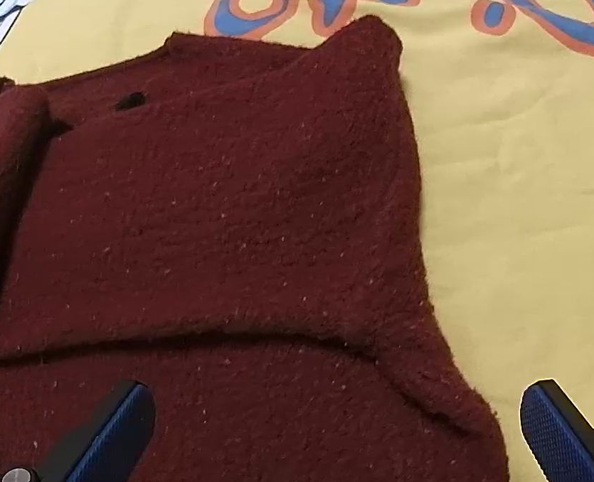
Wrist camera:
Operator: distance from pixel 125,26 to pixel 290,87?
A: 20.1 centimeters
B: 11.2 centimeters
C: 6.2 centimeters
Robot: A
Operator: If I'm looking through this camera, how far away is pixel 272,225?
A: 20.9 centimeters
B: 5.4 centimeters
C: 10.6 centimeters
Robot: A
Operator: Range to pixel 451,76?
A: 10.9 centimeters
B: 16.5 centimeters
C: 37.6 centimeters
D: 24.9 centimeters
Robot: D
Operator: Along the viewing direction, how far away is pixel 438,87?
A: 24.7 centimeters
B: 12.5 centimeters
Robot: A
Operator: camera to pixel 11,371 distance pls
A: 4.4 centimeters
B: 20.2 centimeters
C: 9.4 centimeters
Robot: B
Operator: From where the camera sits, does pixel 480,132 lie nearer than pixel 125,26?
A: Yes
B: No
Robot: A
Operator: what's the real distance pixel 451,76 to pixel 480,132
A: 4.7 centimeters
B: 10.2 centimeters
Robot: A
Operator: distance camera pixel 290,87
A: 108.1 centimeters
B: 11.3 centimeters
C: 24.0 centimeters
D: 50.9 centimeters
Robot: C
